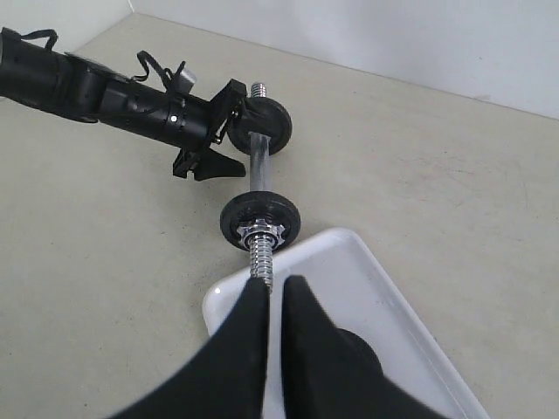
Measured left/right from the fingertips, the black disc near <258, 204> sits 16 mm left.
Ignoring sideways offset, the black disc near <258, 204> is ahead of the fingertips along the approach axis by 322 mm.
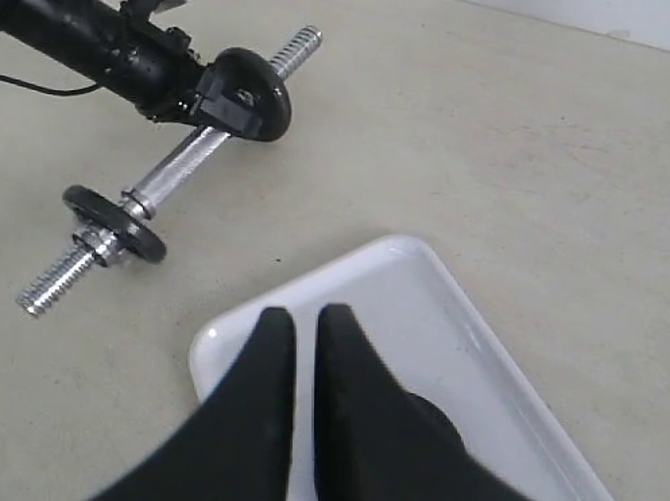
Measured left/right from the fingertips, the tray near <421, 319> sits 84 mm right.
Ignoring sideways offset, the tray is ahead of the fingertips along the approach axis by 308 mm.
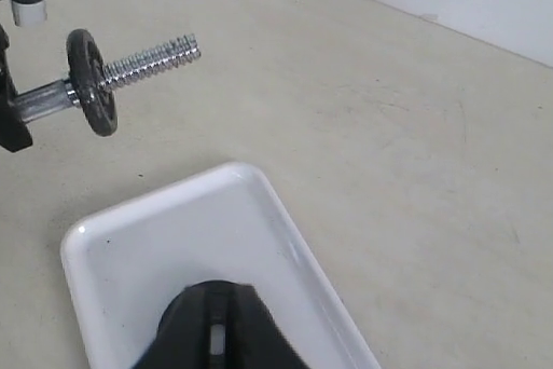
Measured left/right from the fingertips, the black disc near <87, 78> sits 88 mm left.
Ignoring sideways offset, the black disc near <87, 78> is ahead of the fingertips along the approach axis by 267 mm.
